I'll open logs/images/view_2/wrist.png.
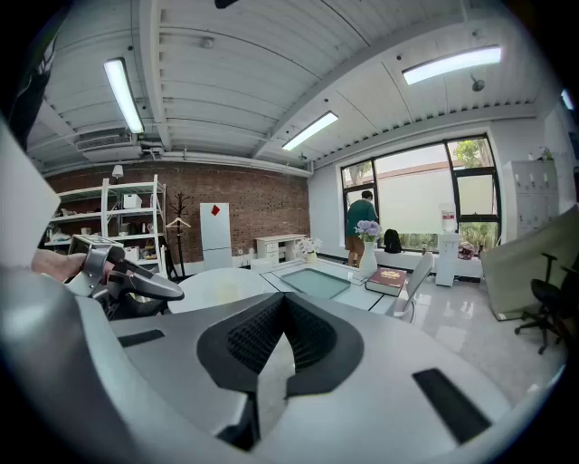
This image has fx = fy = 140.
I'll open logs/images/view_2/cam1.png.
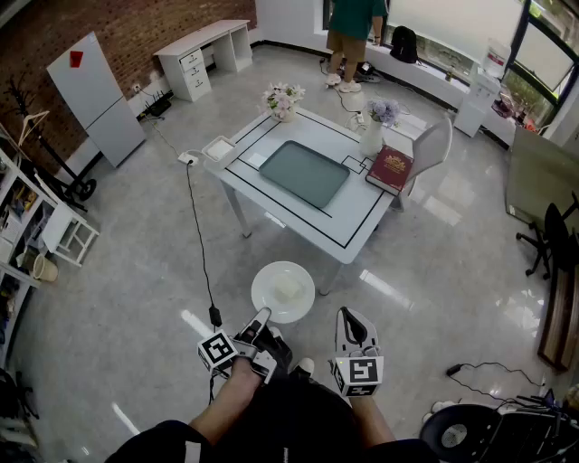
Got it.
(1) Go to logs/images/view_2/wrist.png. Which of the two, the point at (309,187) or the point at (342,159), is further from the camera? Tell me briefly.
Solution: Farther: the point at (309,187)
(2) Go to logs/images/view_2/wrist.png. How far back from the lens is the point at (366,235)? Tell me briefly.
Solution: The point at (366,235) sits about 0.68 m away.
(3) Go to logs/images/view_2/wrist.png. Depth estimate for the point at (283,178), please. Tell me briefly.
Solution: Estimated at 3.89 m.
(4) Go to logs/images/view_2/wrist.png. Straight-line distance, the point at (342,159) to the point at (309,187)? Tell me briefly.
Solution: I get 1.43 m.
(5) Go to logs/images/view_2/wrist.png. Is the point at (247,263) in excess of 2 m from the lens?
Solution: Yes.
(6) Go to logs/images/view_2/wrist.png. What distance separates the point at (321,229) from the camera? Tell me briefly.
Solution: The depth is 4.07 m.
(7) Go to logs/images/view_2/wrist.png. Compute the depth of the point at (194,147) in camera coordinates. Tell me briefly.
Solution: 2.55 m, roughly.
